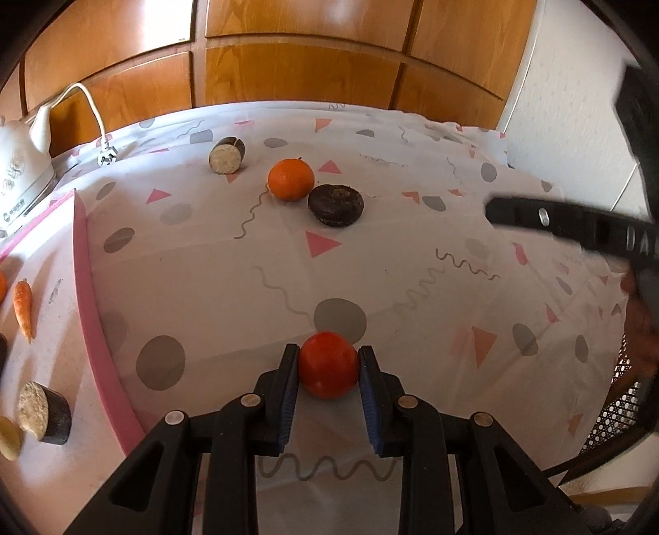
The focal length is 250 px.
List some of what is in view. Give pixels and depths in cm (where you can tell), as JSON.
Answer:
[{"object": "dark round fruit", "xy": [336, 205], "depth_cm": 18.4}, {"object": "patterned tablecloth", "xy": [412, 255], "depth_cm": 18.8}, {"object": "carrot", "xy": [24, 307]}, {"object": "red tomato-like fruit", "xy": [328, 364], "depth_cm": 10.1}]

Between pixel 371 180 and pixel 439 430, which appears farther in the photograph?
pixel 371 180

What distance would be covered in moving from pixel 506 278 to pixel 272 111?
397mm

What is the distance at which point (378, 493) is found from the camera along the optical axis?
8.3 cm

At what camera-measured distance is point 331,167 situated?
25.8 centimetres

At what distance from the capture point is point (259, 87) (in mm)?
323

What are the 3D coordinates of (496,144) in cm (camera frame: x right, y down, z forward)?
(38.1, -32.2, 40.8)

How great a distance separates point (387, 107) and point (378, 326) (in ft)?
1.624

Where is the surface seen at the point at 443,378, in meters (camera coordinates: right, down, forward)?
(0.065, 0.051, 0.124)

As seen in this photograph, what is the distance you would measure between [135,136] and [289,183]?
34.2 centimetres

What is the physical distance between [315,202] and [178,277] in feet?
0.372

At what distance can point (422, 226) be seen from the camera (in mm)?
215

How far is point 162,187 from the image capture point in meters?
0.199

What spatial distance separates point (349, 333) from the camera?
137 mm

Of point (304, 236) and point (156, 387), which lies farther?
point (304, 236)

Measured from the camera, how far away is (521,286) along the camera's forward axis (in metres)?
0.187

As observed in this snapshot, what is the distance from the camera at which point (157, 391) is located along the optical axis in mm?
97

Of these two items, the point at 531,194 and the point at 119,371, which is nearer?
the point at 119,371
